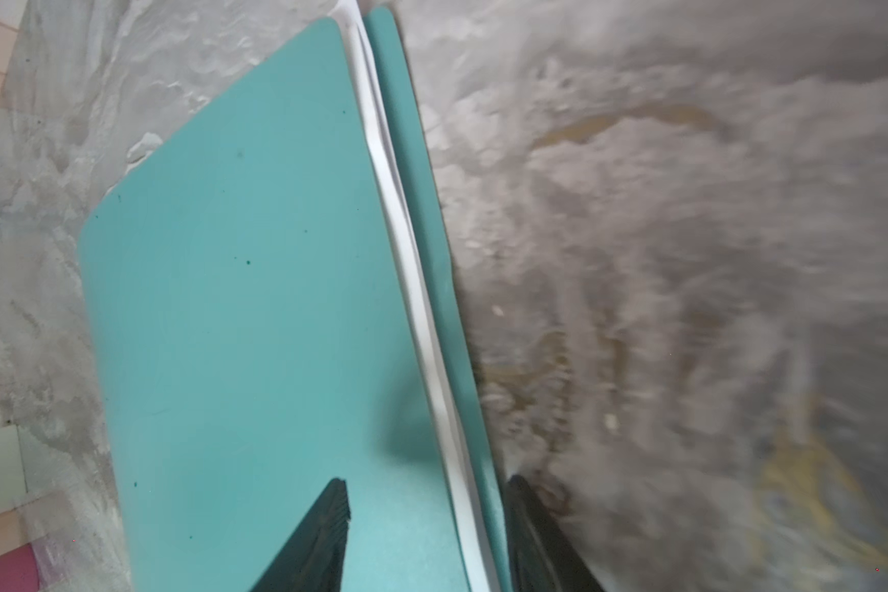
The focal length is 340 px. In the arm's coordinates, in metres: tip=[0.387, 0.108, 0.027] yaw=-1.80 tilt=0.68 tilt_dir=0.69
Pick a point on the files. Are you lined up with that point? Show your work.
Files: at (437, 341)
Spot straight below the gripper: (439, 479)
Gap right in the image ≈ -0.002 m
Gap up in the image ≈ 0.039 m
Image right, in the arm's axes = (cos(yaw), sin(yaw)) = (cos(-1.80), sin(-1.80)) = (-0.227, -0.974)
Image up, in the arm's axes = (-sin(yaw), cos(yaw)) = (0.974, -0.227)
Move = gap right · image right + gap up · image up = -0.002 · (-0.227, -0.974) + 0.039 · (0.974, -0.227) = (0.038, -0.007) m
Target = tip + move = (0.387, 0.108) + (0.038, -0.007) = (0.425, 0.101) m
Length of the move = √(0.038² + (-0.007)²) = 0.039 m
Lined up (within 0.02 m)? 0.039 ≥ 0.02, so no
